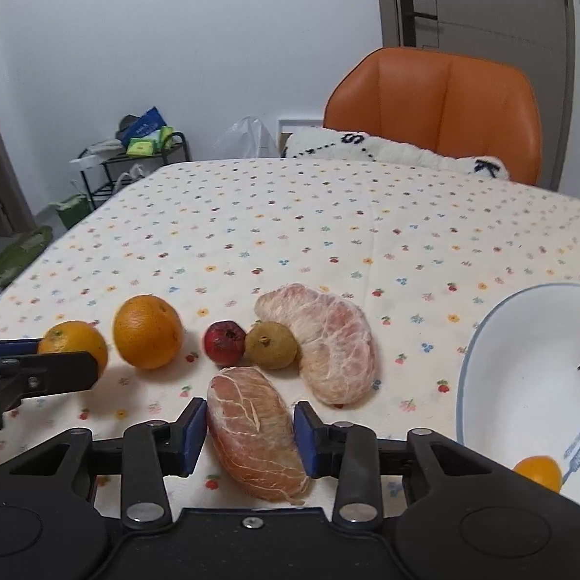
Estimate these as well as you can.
Measured across, the brownish-green fruit comes to 3 centimetres.
Of the pair the peeled pomelo segment and the white plate, the one farther out is the white plate.
Of the pair the flowered tablecloth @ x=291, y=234 and the brownish-green fruit, the one farther out is the flowered tablecloth.
